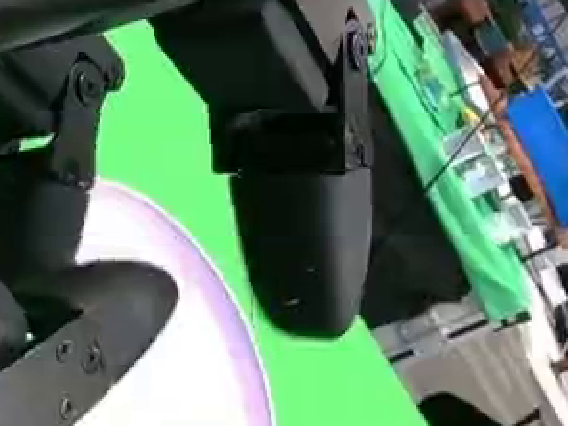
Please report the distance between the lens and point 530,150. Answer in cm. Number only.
121.4
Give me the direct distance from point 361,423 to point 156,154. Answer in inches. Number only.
10.8
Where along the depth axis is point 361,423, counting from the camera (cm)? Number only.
61.7
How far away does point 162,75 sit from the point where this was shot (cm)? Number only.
59.7
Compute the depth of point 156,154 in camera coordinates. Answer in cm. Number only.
52.2
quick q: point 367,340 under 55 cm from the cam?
Nope
